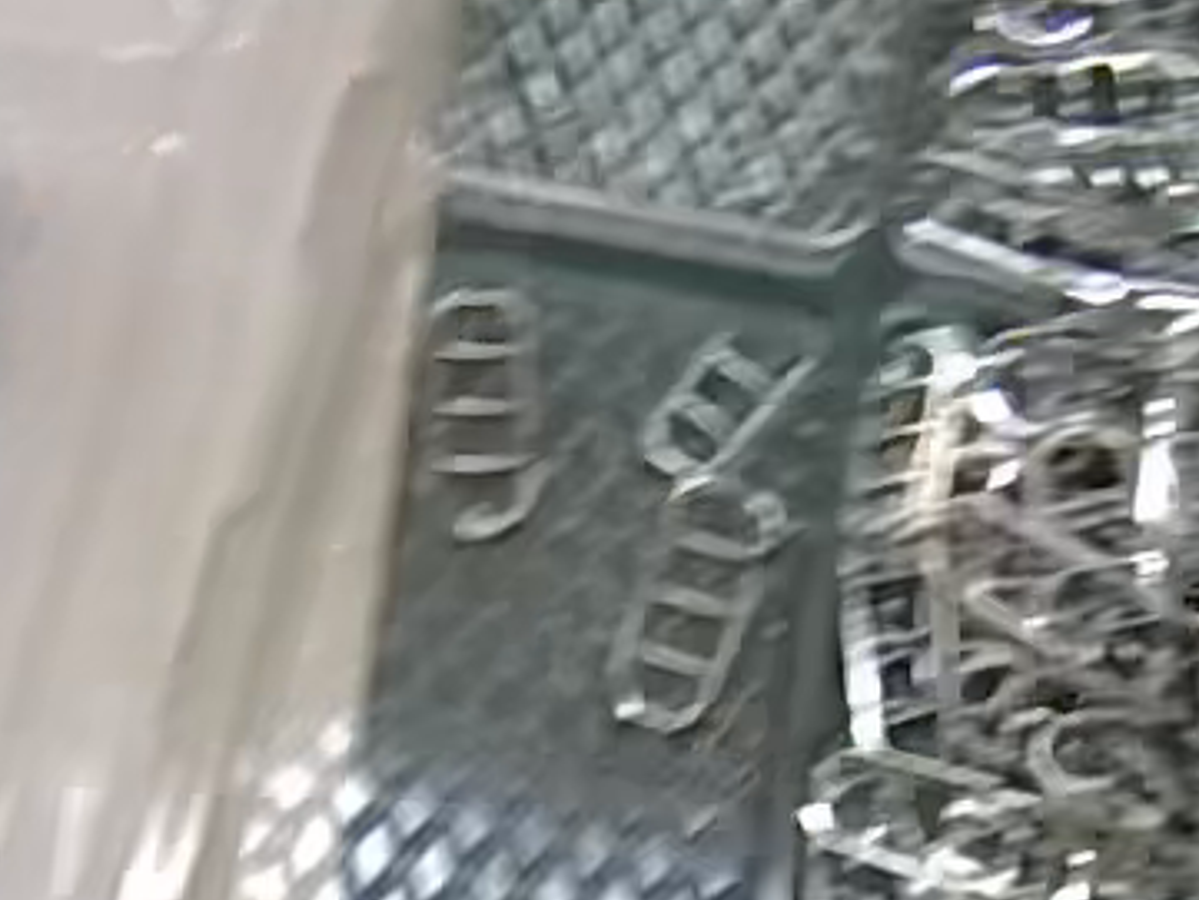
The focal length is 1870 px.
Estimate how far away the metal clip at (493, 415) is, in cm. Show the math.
Opposite edges: (471, 287), (490, 542)
Real span ≈ 5.3 cm
Span in the image = √((490 - 471)² + (542 - 287)²) = 256 px
Depth = focal length · real span / span in the image = 1870 · 5.3 / 256 = 38.7 cm
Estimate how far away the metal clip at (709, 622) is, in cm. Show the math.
Opposite edges: (737, 479), (645, 733)
Real span ≈ 5.4 cm
Span in the image = √((737 - 645)² + (733 - 479)²) = 270 px
Depth = focal length · real span / span in the image = 1870 · 5.4 / 270 = 37.4 cm
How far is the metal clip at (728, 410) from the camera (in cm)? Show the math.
Opposite edges: (643, 465), (816, 356)
Real span ≈ 4.3 cm
Span in the image = √((816 - 643)² + (465 - 356)²) = 204 px
Depth = focal length · real span / span in the image = 1870 · 4.3 / 204 = 39.4 cm
